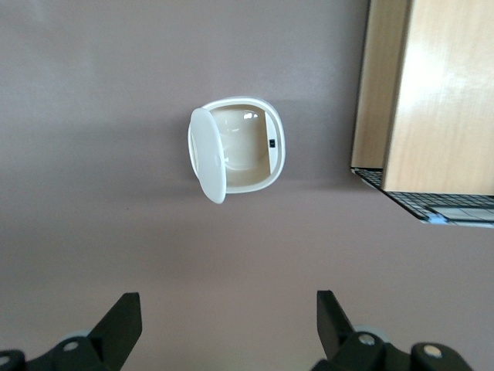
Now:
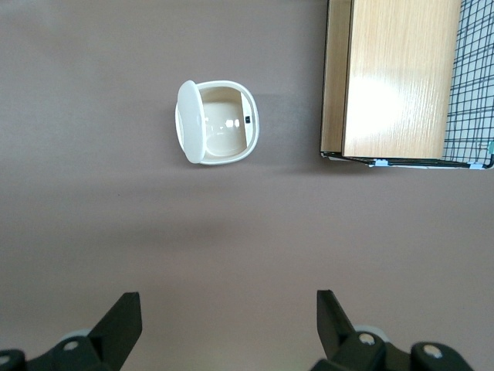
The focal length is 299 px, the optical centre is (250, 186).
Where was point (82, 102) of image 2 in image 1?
[82, 107]
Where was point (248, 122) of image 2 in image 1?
[272, 146]
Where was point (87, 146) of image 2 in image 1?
[91, 156]
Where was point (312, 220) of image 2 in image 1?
[337, 239]
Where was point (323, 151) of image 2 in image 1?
[353, 167]
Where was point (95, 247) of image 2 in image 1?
[105, 261]
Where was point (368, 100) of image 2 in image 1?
[419, 127]
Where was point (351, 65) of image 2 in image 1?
[402, 84]
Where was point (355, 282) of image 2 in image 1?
[379, 302]
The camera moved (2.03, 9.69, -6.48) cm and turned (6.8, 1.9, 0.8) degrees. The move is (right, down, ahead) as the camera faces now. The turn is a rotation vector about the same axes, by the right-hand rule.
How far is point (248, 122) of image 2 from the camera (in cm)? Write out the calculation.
In image 1: (272, 146)
Lens distortion: small
Without the rotation = (272, 146) rotated by (-6.8, -1.9, -0.8) degrees = (262, 182)
Shift in y = 182 − 122 = 60 px
Pixels from centre = 182 − 186 = -4 px
Depth = (focal length × move down − pixels from centre × move ahead) / shift = (299 × 9.69 − (-4) × (-6.48)) / 60 = (2897.31 − 25.92) / 60 = 2871.39 / 60 = 47.9 cm
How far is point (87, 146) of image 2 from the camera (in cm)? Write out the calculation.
In image 1: (91, 156)
Lens distortion: small
Without the rotation = (91, 156) rotated by (-6.8, -1.9, -0.8) degrees = (79, 194)
Shift in y = 194 − 146 = 48 px
Pixels from centre = 194 − 186 = 8 px
Depth = (focal length × move down − pixels from centre × move ahead) / shift = (299 × 9.69 − 8 × (-6.48)) / 48 = (2897.31 − (-51.84)) / 48 = 2949.15 / 48 = 61.4 cm
